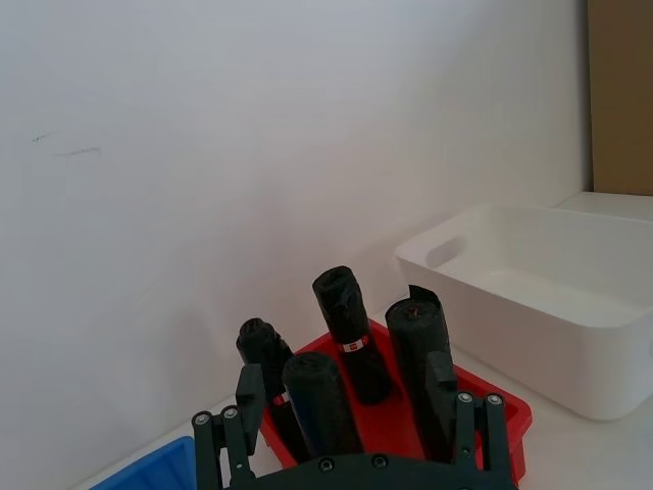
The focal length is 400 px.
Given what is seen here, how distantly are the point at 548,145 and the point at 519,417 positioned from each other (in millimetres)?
622

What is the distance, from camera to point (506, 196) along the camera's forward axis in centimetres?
73.6

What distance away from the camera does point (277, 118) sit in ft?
1.669

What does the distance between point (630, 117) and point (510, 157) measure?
230 millimetres

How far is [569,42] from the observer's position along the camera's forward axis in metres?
0.744

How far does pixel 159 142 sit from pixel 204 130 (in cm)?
5.2

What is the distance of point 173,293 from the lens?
19.10 inches

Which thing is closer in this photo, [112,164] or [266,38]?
[112,164]

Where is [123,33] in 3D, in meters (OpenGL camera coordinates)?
(-0.213, 0.214, -0.415)

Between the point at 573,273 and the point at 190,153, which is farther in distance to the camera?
the point at 573,273

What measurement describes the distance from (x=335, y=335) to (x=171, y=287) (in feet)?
0.690

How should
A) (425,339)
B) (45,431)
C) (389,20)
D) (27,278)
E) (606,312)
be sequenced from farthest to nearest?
1. (389,20)
2. (606,312)
3. (45,431)
4. (27,278)
5. (425,339)

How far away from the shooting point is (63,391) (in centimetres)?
44.4

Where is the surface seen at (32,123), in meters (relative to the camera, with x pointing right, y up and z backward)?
(-0.291, 0.114, -0.392)

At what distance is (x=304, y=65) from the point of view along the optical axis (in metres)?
0.514

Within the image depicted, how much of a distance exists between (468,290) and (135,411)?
0.418m

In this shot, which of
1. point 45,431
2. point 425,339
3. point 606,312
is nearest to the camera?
point 425,339

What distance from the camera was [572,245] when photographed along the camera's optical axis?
1.670ft

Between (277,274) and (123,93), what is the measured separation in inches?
10.97

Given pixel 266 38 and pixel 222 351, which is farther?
pixel 222 351

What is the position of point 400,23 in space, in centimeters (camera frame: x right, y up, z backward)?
(10.3, 30.6, -56.8)

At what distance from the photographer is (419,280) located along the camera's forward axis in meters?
0.503

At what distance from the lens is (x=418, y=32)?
0.585 metres
